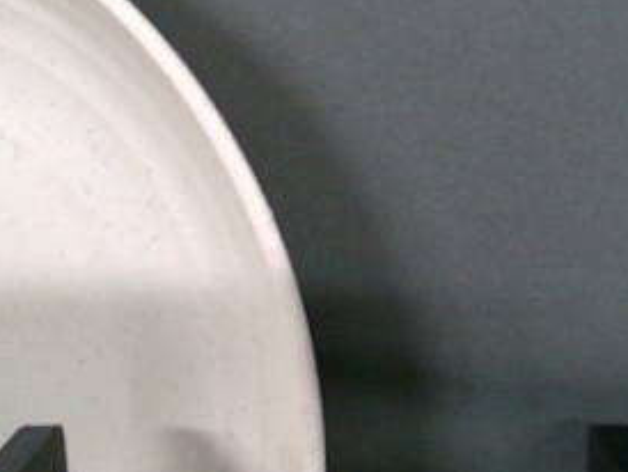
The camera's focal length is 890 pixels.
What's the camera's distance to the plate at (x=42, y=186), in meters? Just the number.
0.168
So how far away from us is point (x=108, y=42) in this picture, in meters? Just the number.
0.152
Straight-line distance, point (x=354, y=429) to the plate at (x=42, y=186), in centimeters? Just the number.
7.3
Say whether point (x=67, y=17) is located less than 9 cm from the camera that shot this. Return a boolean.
False
